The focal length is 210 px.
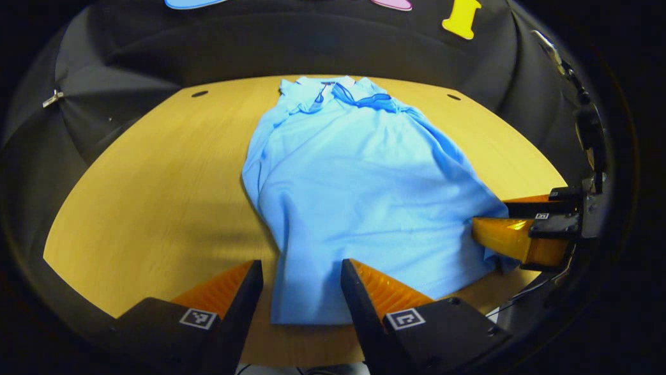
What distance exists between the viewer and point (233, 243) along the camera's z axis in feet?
0.500

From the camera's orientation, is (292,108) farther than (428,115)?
No

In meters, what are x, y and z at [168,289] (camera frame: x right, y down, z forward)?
(-0.128, 0.100, 0.105)

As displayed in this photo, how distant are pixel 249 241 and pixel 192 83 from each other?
69.7 cm

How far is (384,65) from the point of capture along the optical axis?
21.73 inches

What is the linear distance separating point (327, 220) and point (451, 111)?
1.617 ft

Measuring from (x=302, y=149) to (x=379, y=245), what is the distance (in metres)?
0.158

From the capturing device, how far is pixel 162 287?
0.105 meters

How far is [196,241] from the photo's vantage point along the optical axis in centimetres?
14.7

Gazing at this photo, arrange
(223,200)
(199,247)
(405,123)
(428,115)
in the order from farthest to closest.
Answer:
(428,115)
(405,123)
(223,200)
(199,247)

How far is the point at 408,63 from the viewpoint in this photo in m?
0.529

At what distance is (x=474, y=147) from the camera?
1.021ft

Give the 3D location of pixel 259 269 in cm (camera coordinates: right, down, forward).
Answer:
(-4.8, 6.5, 12.4)

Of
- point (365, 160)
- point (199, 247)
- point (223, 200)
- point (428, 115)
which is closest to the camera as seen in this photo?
point (199, 247)

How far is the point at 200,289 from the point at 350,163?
0.676 feet

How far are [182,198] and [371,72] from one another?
0.682m

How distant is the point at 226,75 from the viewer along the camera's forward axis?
20.02 inches

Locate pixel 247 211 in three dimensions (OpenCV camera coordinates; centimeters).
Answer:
(-8.0, 2.6, 18.0)

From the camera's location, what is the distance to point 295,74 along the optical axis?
568mm

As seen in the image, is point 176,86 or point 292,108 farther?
point 176,86

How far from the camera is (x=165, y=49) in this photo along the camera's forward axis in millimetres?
317

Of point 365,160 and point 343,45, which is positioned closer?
point 365,160

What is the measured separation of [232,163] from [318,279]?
0.600ft
